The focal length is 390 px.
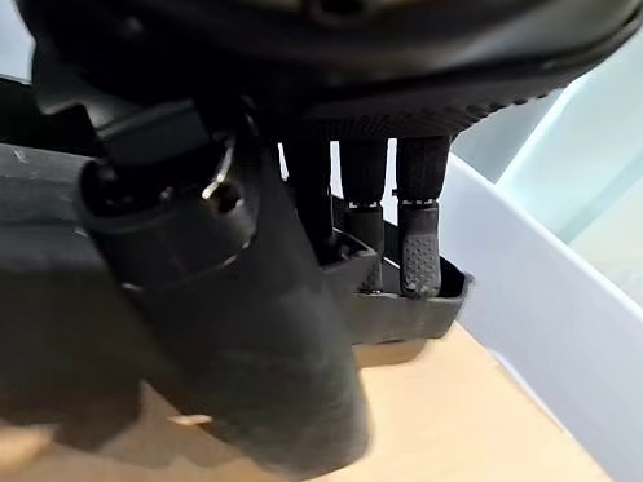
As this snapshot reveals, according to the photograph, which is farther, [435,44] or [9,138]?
[9,138]

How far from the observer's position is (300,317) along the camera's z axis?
2.84 inches

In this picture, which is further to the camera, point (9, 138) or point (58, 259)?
point (9, 138)

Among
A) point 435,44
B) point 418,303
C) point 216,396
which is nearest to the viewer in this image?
point 435,44

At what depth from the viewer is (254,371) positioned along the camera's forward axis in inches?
2.89

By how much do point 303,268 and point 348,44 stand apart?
37mm

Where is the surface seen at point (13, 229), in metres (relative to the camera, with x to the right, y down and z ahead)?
(-0.061, -0.002, 0.077)

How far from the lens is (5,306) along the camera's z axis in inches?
3.04

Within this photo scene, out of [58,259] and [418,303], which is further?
[418,303]

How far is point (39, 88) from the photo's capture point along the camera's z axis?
0.175 ft

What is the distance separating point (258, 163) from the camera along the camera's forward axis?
0.061 meters

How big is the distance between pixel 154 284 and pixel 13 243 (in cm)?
3.8

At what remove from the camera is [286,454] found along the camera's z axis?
0.290 feet

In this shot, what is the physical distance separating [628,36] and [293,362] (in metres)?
0.078

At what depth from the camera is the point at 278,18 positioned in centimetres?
4.7

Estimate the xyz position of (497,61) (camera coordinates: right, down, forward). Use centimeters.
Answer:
(2.4, -2.5, 5.5)

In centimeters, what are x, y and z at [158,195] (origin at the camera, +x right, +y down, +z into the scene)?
(-2.4, -0.7, 5.8)

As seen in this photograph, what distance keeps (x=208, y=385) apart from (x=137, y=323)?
0.020 m

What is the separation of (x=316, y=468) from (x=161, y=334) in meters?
0.056

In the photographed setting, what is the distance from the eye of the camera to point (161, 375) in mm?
88

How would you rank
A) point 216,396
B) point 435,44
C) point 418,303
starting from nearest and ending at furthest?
point 435,44 < point 216,396 < point 418,303

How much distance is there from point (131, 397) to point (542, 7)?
13.6 centimetres

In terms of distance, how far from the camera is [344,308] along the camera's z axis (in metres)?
0.108
